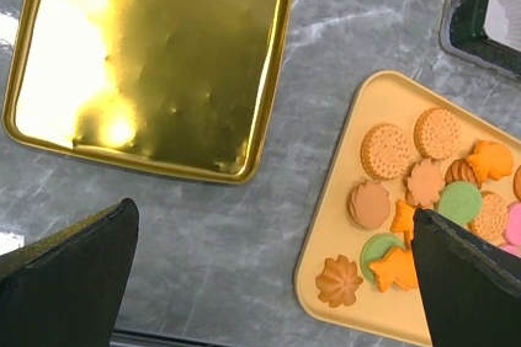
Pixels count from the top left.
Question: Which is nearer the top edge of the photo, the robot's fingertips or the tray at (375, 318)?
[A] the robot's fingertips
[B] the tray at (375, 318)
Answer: [A] the robot's fingertips

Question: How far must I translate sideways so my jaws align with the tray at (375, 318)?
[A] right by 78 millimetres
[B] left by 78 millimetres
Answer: [A] right by 78 millimetres

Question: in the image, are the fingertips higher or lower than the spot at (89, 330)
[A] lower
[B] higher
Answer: [B] higher

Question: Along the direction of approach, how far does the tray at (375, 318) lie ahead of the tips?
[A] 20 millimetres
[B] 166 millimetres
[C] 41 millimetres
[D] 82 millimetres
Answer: [D] 82 millimetres

